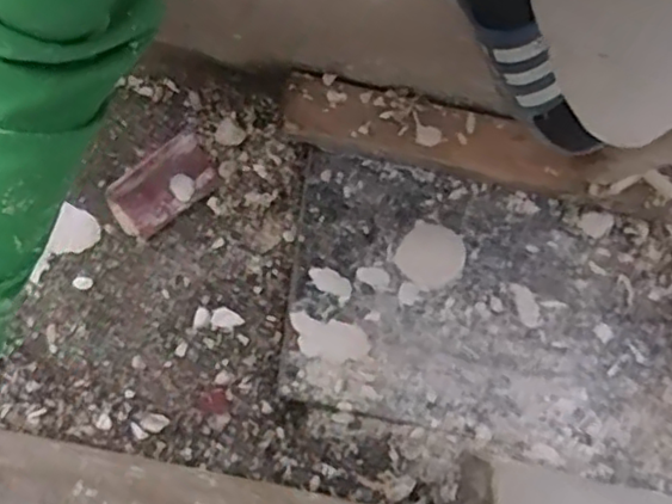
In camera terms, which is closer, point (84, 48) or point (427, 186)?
point (84, 48)

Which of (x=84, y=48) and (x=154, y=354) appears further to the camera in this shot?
(x=154, y=354)

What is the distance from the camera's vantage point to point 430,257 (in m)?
0.829

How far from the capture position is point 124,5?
0.363m

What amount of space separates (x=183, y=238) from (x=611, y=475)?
48.8cm

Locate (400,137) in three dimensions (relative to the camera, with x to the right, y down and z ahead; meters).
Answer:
(0.065, -0.126, 0.807)

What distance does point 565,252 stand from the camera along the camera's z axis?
88.0cm

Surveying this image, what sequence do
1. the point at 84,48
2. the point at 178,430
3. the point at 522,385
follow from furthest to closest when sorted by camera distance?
the point at 522,385 → the point at 178,430 → the point at 84,48

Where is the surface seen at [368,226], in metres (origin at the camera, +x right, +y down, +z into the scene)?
(0.030, -0.030, 0.815)

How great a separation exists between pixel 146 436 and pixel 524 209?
49.0cm

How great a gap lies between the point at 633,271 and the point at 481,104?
0.247 m

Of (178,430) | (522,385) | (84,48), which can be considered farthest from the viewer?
(522,385)

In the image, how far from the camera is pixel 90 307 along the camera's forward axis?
76.4 centimetres

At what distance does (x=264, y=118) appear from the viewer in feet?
2.742

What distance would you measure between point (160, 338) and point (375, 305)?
9.16 inches

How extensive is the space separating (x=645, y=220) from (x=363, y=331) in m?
0.357

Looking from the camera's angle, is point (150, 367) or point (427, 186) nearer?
point (150, 367)

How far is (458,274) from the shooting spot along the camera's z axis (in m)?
0.834

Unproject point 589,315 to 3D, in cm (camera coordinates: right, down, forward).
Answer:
(26.0, 6.4, 86.8)

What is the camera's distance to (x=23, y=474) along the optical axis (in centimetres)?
55.0

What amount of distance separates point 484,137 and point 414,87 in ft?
0.315

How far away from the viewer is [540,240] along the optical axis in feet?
2.874

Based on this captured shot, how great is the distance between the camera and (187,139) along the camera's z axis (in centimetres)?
78.5
